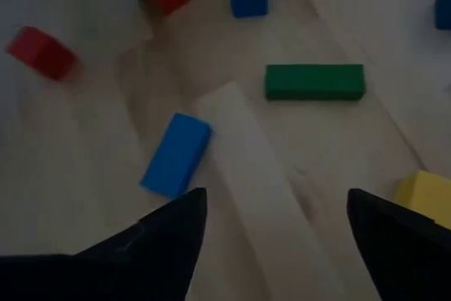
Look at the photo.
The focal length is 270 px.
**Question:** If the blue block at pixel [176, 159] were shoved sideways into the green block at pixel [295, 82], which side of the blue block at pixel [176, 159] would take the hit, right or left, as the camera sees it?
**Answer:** Right

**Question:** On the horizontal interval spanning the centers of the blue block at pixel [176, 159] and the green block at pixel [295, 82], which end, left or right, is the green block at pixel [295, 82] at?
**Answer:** Right

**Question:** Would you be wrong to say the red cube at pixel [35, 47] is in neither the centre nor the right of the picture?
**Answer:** No

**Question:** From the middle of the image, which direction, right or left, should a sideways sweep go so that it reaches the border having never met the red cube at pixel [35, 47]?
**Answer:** Right

